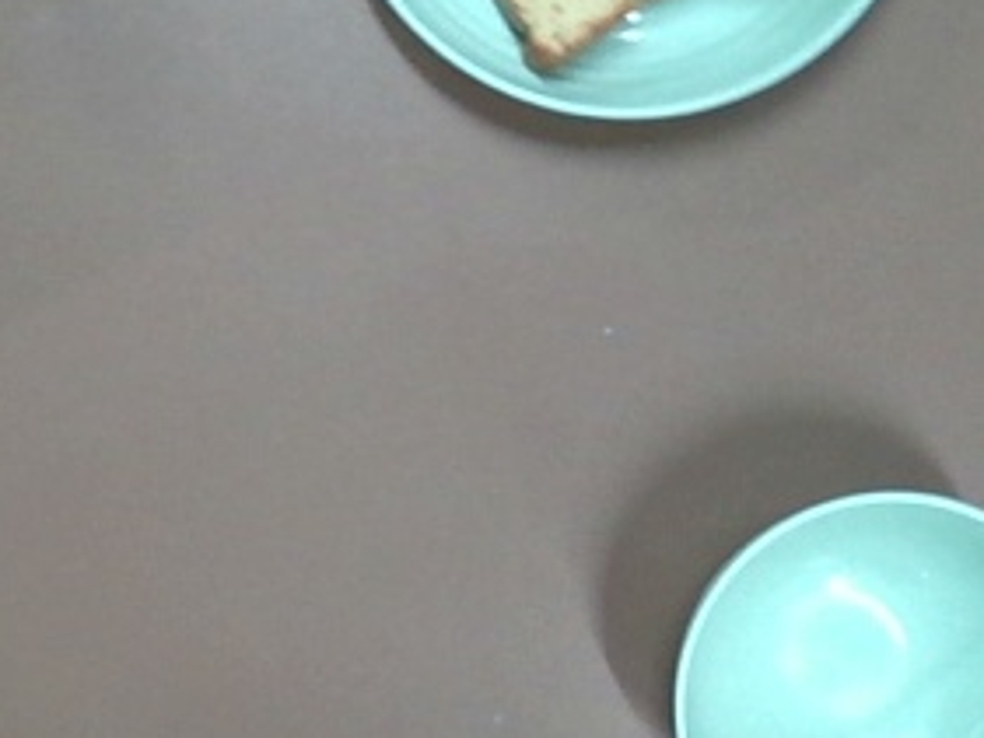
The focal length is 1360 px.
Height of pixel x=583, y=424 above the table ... 0 cm
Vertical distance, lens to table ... 48 cm
